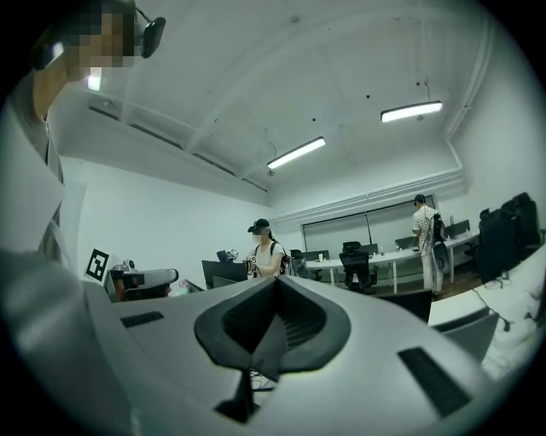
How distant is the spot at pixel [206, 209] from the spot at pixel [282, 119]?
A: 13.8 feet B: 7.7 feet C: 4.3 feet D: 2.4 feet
B: 7.7 feet
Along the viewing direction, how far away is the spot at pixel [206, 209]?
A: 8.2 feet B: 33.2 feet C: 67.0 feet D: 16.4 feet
A: 8.2 feet
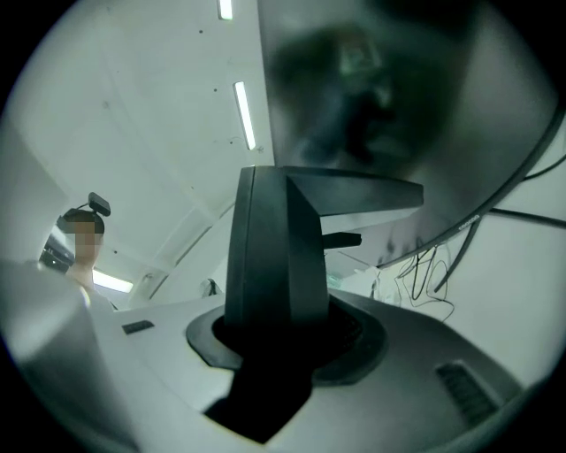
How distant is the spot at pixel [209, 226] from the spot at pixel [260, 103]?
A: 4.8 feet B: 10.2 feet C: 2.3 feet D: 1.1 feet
B: 10.2 feet
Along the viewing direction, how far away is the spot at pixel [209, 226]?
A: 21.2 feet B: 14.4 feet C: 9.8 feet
C: 9.8 feet
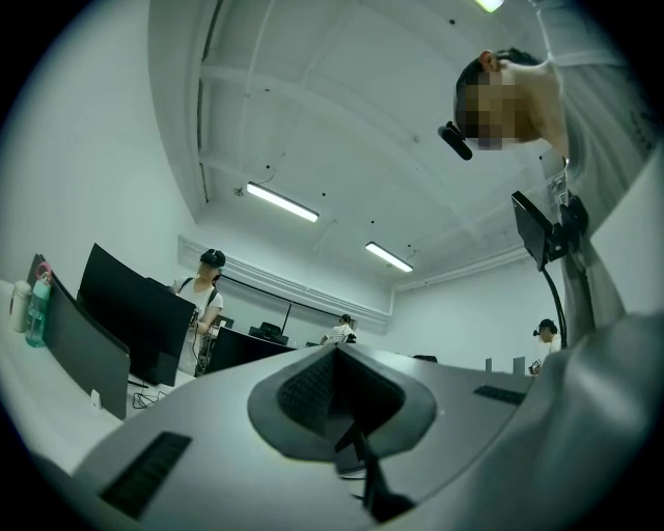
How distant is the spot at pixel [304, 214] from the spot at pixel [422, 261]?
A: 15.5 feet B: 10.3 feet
B: 10.3 feet
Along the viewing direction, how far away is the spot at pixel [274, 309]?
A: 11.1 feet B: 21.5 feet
A: 11.1 feet
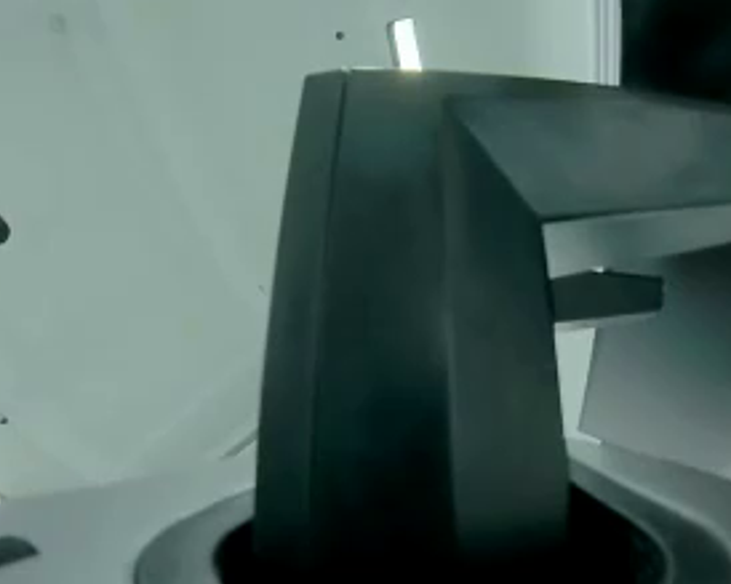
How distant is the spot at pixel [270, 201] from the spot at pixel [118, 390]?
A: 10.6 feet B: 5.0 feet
B: 5.0 feet
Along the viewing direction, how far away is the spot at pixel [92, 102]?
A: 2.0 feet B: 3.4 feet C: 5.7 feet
C: 5.7 feet
